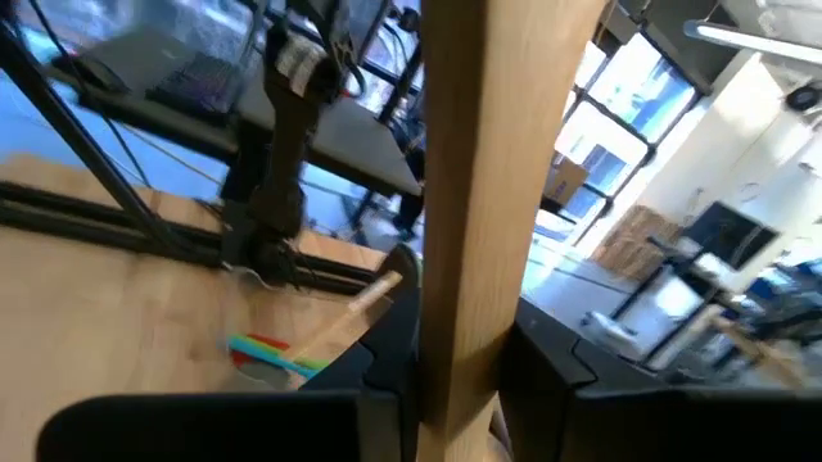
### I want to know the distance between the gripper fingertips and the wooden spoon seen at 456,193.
roughly 54 mm

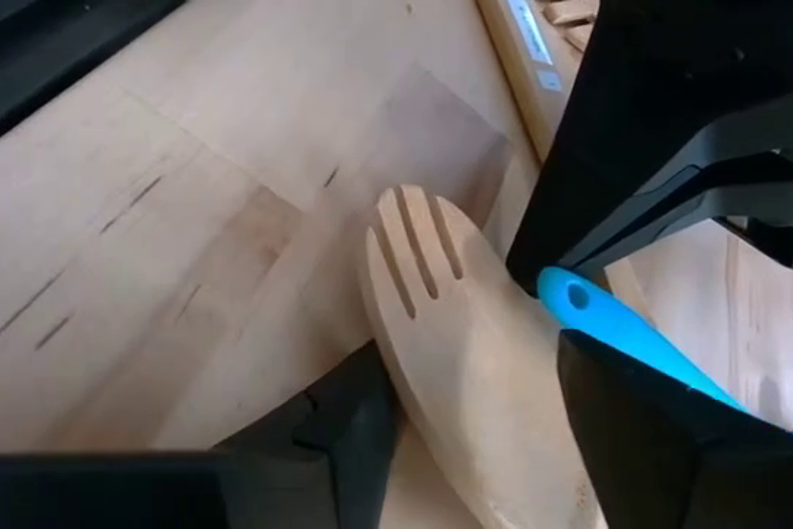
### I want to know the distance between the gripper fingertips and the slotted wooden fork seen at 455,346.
roughly 12 mm

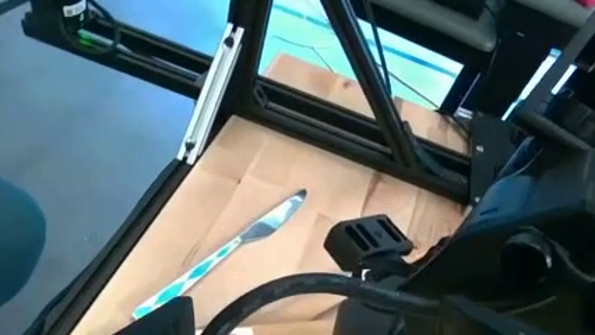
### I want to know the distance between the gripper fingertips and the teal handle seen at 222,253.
roughly 312 mm

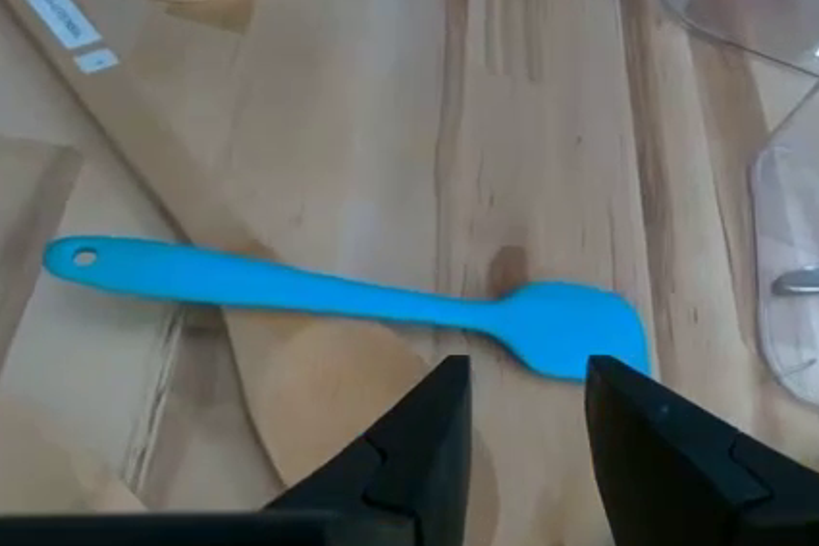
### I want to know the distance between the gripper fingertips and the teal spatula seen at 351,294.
roughly 110 mm

